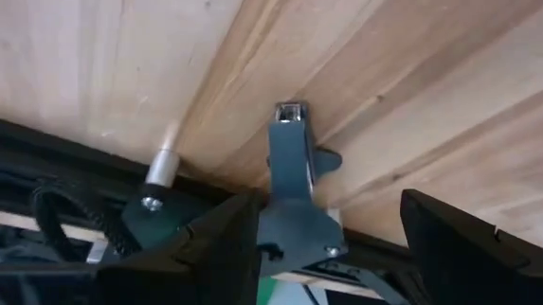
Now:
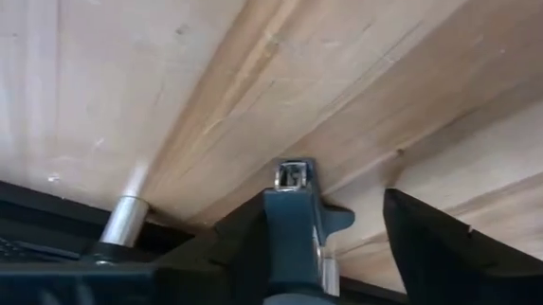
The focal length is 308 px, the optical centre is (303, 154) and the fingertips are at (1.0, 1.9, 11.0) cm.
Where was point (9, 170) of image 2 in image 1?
[71, 127]
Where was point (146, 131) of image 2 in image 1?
[179, 90]
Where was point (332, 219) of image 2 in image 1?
[322, 158]
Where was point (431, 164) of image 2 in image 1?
[409, 107]
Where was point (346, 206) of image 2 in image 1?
[336, 151]
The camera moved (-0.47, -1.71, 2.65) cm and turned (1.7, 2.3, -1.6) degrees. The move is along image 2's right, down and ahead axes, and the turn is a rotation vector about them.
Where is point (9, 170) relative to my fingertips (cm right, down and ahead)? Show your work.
Same point in image 1: (71, 127)
Lens distortion: small
Without the rotation = (71, 127) rotated by (-1.7, -2.3, 1.6) degrees = (52, 129)
Parallax in x = 52 − 9 = 43 px
Pixels from centre = 52 − 303 = -251 px
Depth = (focal length × move right − pixels from centre × move ahead) ÷ parallax = (308 × (-0.47) − (-251) × 2.65) ÷ 43 = (-144.76 − (-665.15)) ÷ 43 = 520.39 ÷ 43 = 12.1 cm
Right of the camera ≈ -11.7 cm
Down from the camera ≈ 0.6 cm
Offset = (right, down, depth) − fingertips = (-11.7, 0.6, 12.1) − (1.0, 1.9, 11.0) = (-12.7, -1.3, 1.1) cm
Would the fingertips close on that exact spot? no
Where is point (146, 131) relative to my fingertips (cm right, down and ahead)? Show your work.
Same point in image 1: (179, 90)
Lens distortion: small
Without the rotation = (179, 90) rotated by (-1.7, -2.3, 1.6) degrees = (167, 95)
Parallax in y = 95 − 131 = -36 px
Pixels from centre = 95 − 154 = -59 px
Depth = (focal length × move down − pixels from centre × move ahead) ÷ parallax = (308 × (-1.71) − (-59) × 2.65) ÷ (-36) = (-526.68 − (-156.35)) ÷ (-36) = -370.33 ÷ (-36) = 10.3 cm
Right of the camera = (x − centre x) × depth ÷ focal length = (146 − 303) × 10.3 ÷ 308 = -5.3 cm
Down from the camera = (y − centre y) × depth ÷ focal length = (131 − 154) × 10.3 ÷ 308 = -0.8 cm
Offset = (right, down, depth) − fingertips = (-5.3, -0.8, 10.3) − (1.0, 1.9, 11.0) = (-6.3, -2.7, -0.7) cm
Would the fingertips close on that exact spot? no
